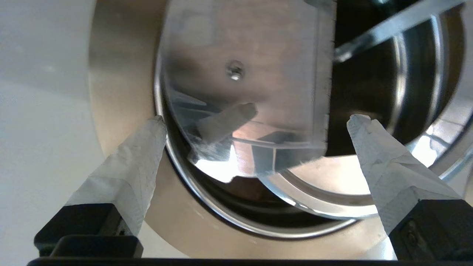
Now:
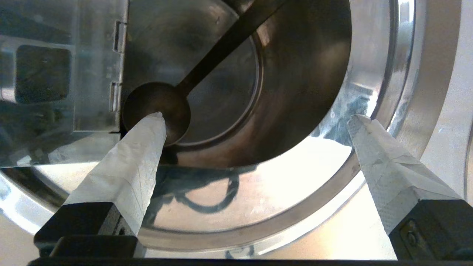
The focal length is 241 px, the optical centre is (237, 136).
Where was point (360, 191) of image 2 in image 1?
hidden
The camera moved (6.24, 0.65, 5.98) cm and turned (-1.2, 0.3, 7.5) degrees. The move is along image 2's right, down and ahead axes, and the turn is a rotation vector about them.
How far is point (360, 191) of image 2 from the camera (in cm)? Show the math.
Same point in image 1: hidden, so can't triangulate
Estimated depth ≈ 16.7 cm
